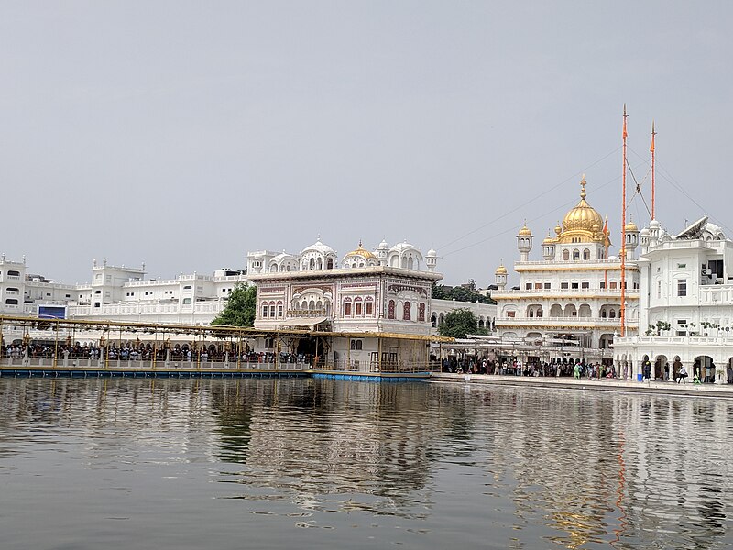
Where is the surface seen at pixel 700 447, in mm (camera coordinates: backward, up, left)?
(-22375, -4246, -8211)

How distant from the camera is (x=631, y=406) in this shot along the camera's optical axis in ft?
121

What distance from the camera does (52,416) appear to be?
25.1 m

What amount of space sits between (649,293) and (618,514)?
152 ft

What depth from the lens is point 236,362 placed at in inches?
2272

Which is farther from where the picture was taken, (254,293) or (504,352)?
(254,293)

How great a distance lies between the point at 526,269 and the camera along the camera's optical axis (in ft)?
261

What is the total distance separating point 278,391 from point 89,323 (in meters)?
13.5

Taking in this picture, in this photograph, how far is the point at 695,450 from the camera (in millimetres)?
21781

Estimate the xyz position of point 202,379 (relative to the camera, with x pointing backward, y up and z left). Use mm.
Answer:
(-52844, -6039, 9497)

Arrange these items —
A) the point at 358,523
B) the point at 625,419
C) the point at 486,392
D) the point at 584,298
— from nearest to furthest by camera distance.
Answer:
the point at 358,523
the point at 625,419
the point at 486,392
the point at 584,298

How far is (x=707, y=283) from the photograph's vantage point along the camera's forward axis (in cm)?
5459

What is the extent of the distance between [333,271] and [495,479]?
156 ft

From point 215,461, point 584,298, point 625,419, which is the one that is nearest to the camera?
point 215,461

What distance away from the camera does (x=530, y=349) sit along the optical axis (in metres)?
61.9

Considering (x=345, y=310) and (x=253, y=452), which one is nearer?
(x=253, y=452)

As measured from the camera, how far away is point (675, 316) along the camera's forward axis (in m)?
55.8

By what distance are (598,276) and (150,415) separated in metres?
56.1

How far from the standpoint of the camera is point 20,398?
1235 inches

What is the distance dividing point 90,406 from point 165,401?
4210mm

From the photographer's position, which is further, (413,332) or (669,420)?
(413,332)

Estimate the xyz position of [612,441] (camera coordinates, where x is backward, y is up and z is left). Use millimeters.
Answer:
(-23125, -4226, -6251)

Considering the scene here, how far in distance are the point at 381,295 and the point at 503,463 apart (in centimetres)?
4252
